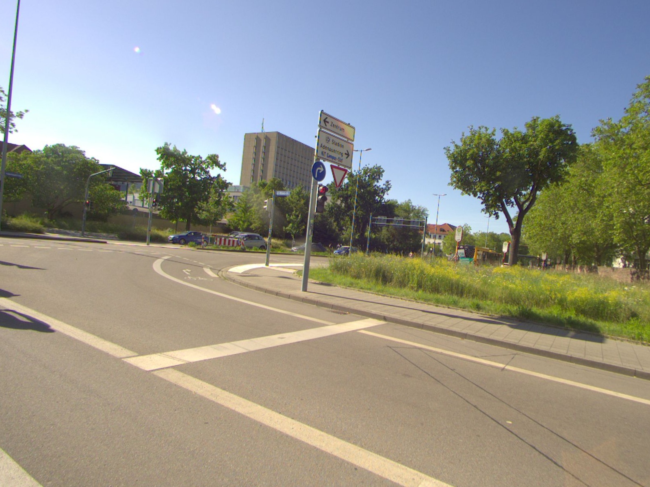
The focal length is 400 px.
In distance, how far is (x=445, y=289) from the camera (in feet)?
43.9

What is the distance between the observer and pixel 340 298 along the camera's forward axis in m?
11.5

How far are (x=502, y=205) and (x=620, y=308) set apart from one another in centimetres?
1595

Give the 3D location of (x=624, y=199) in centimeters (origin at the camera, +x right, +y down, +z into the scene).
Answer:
(2515, -360, 3225)

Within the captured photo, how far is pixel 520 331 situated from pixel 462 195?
20268 millimetres

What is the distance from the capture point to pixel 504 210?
85.3ft

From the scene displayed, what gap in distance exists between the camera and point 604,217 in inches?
1353

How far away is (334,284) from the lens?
46.8 feet

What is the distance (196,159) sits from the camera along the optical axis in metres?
57.8

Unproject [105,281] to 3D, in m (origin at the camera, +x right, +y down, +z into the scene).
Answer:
(-5.57, 0.93, 10.58)

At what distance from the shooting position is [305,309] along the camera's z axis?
1003 cm

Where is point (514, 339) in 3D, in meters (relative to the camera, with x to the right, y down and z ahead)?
(4.09, 1.98, 8.34)

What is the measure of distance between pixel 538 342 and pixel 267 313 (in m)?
5.83

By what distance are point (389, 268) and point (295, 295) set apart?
488cm

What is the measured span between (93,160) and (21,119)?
90.6ft

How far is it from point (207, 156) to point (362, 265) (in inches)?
1796

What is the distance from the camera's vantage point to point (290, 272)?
1765 centimetres

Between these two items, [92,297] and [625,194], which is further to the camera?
[625,194]

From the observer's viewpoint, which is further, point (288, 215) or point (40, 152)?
point (288, 215)

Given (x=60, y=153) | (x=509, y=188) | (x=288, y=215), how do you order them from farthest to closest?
(x=288, y=215)
(x=60, y=153)
(x=509, y=188)

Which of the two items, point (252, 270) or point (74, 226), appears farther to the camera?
point (74, 226)

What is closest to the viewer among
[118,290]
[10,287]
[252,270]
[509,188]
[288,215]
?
[10,287]

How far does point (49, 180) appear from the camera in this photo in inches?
1570
